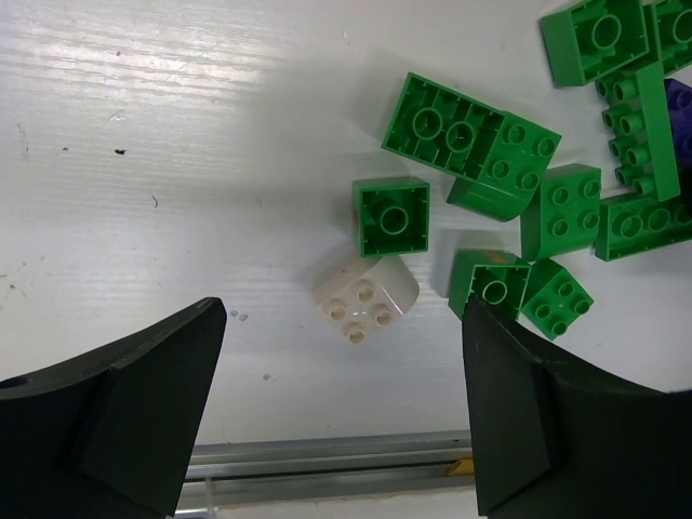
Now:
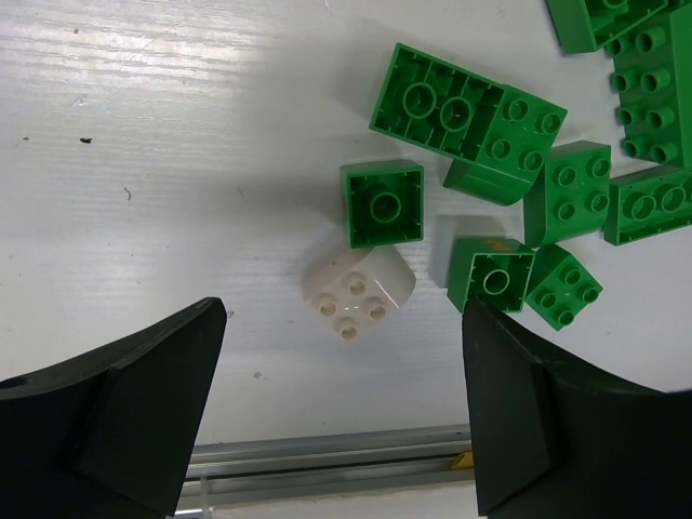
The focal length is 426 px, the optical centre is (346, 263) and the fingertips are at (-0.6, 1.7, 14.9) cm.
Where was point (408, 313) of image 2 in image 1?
[412, 321]
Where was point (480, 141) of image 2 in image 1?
[482, 161]
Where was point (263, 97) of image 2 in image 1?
[284, 117]
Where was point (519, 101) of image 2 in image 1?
[518, 126]
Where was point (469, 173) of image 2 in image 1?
[471, 191]
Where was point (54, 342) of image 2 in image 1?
[77, 340]
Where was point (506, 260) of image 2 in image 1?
[504, 271]
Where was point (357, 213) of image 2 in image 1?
[367, 225]
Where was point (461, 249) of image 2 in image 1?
[462, 261]
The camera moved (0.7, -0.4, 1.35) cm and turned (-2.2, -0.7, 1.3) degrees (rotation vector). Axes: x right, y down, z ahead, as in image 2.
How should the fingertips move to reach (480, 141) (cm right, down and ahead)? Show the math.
In image 1: (482, 161)
Lens distortion: small
Corrected for the turn = (482, 161) rotated by (2.2, 0.7, -1.3) degrees = (487, 140)
Parallax in x = 487 − 480 = 7 px, too small to triangulate
Depth by eye ≈ 16.8 cm
Right of the camera = (x − centre x) × depth / focal length = (480 − 346) × 16.8 / 426 = 5.3 cm
Down from the camera = (y − centre y) × depth / focal length = (141 − 263) × 16.8 / 426 = -4.8 cm
Offset = (right, down, depth) − fingertips = (5.3, -4.8, 16.8) − (-0.6, 1.7, 14.9) = (5.9, -6.5, 1.9) cm
Between the fingers? no
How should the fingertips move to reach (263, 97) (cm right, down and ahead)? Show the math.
In image 1: (284, 117)
Lens distortion: small
Corrected for the turn = (284, 117) rotated by (2.2, 0.7, -1.3) degrees = (285, 100)
Parallax in x = 285 − 263 = 22 px
Pixels from centre = 285 − 346 = -61 px
Depth = (focal length × move right − pixels from centre × move ahead) / parallax = (426 × 0.7 − (-61) × 1.35) / 22 = (298.2 − (-82.35)) / 22 = 380.55 / 22 = 17.3 cm
Right of the camera = (x − centre x) × depth / focal length = (263 − 346) × 17.3 / 426 = -3.4 cm
Down from the camera = (y − centre y) × depth / focal length = (97 − 263) × 17.3 / 426 = -6.7 cm
Offset = (right, down, depth) − fingertips = (-3.4, -6.7, 17.3) − (-0.6, 1.7, 14.9) = (-2.8, -8.4, 2.4) cm
Between the fingers? no
